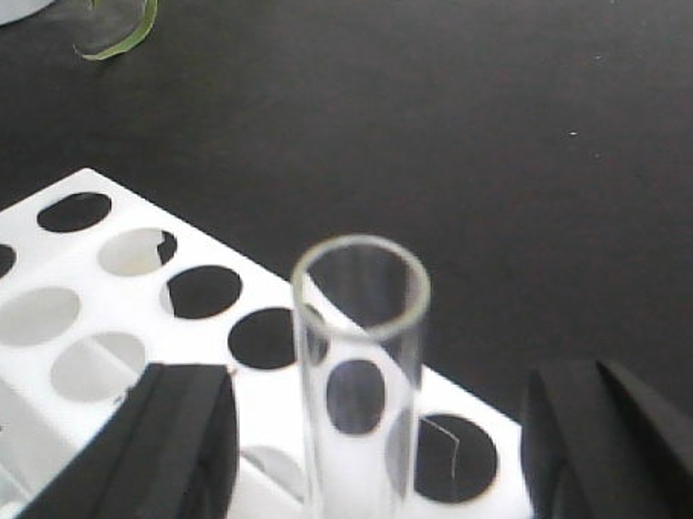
(1) Could you tell me how far apart the spot at 351,202 and the spot at 54,159 really are in cm? A rough figure will do. Leave out the unit.
Solution: 18
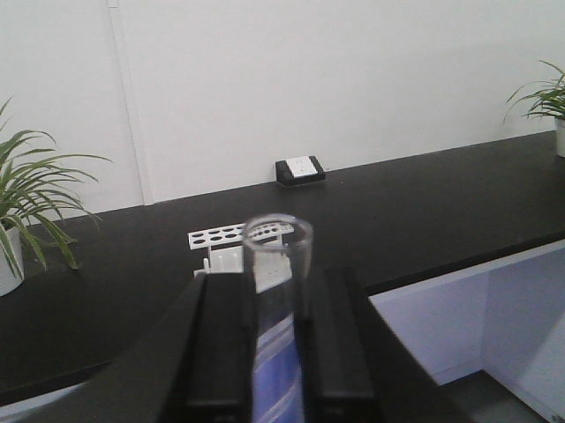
(2) Could you tell me how far apart the spot at 77,191 and the spot at 212,235 really are in cm? A rough figure will do. Leave out the unit.
Solution: 61
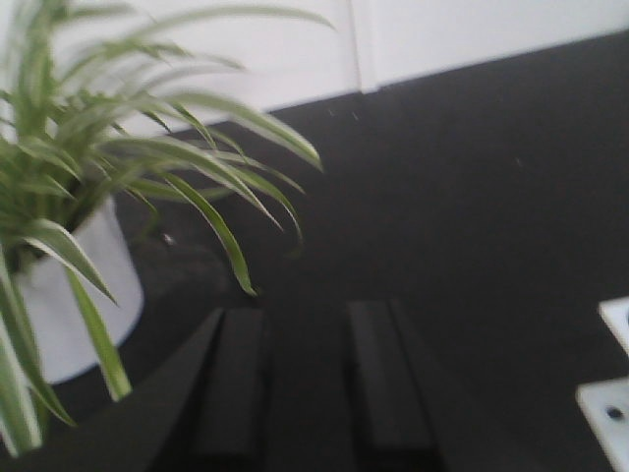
(3) Could you tell me how far apart the spot at 198,383 and the spot at 65,140 really are in cm? A rough figure will do. Leave out the unit.
Solution: 30
